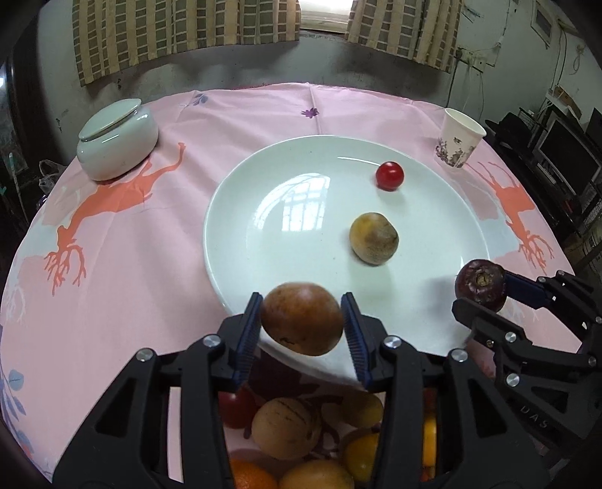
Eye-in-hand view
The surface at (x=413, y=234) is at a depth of 21 centimetres.
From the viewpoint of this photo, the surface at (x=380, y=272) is 18 centimetres away.
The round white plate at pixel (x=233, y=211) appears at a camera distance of 19 centimetres.
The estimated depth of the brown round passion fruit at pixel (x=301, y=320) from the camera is 9 centimetres.
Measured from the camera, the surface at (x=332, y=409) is 12 centimetres away.
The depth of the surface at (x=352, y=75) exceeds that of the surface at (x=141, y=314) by 61 centimetres.
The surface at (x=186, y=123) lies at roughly 31 centimetres from the camera.
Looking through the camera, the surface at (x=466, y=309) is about 11 centimetres away.
